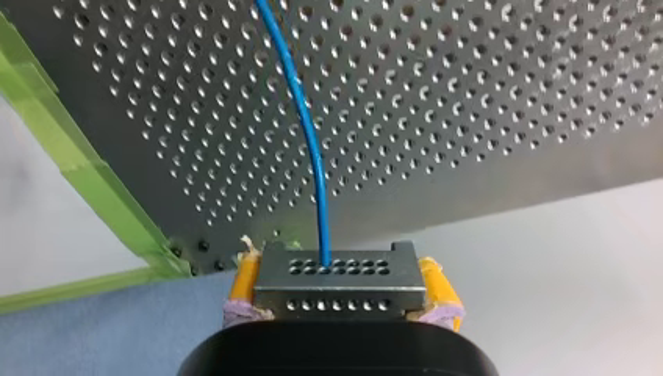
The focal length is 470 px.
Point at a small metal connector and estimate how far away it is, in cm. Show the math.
Position in the image: (336, 295)
Edges: (257, 281), (422, 281)
Apparent size = 422 - 257 = 165 px
Physical size ≈ 4.4 cm
Depth = focal length · physical size / apparent size = 470 · 4.4 / 165 = 12.5 cm
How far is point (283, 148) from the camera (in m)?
0.368
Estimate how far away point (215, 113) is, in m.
0.351
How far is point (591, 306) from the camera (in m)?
0.505
